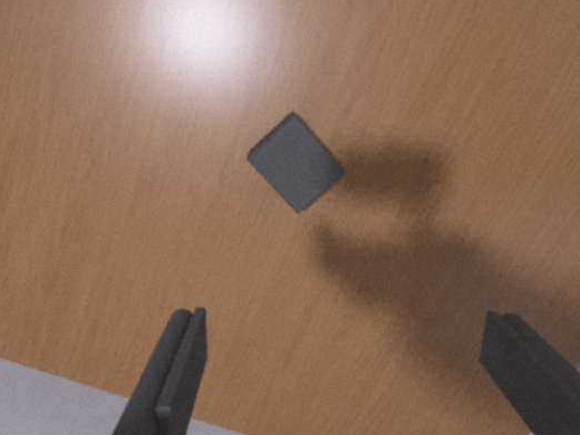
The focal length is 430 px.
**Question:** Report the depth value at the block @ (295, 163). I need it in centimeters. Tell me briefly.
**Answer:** The camera is separated from the block @ (295, 163) by 32.0 cm.

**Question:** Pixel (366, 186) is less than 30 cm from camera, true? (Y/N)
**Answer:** N.

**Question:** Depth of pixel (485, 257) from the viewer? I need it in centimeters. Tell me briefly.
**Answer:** The distance from the camera to pixel (485, 257) is 39.9 cm.

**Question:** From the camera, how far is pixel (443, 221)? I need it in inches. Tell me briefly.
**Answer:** Measured from the camera, pixel (443, 221) is 15.2 in away.

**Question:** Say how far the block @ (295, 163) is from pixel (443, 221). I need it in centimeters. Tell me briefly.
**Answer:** Going straight from the block @ (295, 163) to pixel (443, 221) covers 15.5 cm.

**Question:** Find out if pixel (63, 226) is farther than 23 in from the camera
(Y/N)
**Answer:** N.

